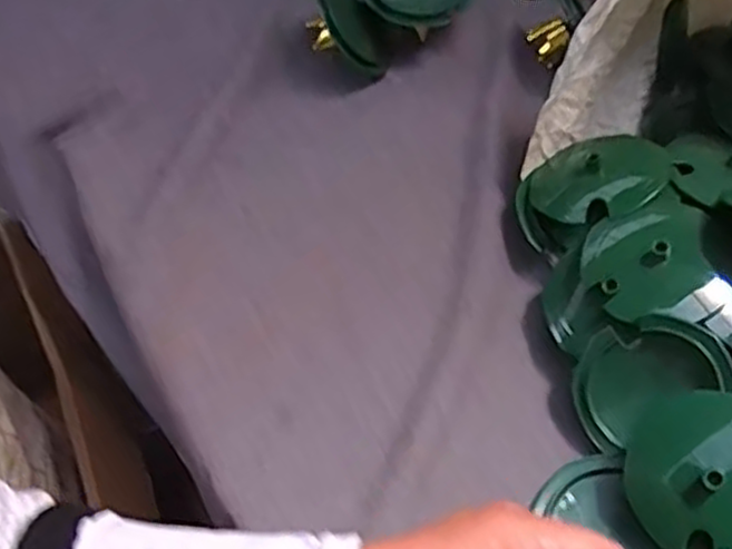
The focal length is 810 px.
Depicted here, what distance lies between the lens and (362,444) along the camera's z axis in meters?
0.40

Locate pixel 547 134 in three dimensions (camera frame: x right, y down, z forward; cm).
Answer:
(10.8, -8.3, 48.2)

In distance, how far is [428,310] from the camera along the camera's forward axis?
459 millimetres

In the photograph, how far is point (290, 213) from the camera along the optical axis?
0.49 m

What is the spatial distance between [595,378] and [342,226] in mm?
180

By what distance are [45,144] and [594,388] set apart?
378 millimetres

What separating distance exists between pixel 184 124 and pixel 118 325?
0.450 feet

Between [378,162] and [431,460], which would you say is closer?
[431,460]

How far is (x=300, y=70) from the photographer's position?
0.55 metres

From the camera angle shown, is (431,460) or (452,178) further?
(452,178)

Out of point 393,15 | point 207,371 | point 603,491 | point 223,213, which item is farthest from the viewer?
point 393,15

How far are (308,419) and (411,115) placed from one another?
0.751 feet

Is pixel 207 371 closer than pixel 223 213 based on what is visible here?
Yes

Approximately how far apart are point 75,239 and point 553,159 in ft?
0.95

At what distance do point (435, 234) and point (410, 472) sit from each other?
0.16 metres

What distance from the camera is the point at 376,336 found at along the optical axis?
0.45 m

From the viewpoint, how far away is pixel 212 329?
455 mm

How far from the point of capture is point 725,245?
412 mm

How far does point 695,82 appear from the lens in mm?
547

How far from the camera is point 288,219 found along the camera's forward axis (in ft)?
1.61

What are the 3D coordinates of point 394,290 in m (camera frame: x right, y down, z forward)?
(0.017, 0.009, 0.469)

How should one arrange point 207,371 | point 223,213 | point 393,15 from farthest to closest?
point 393,15 > point 223,213 > point 207,371

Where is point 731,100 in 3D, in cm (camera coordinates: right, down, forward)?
(23.9, -11.3, 52.6)
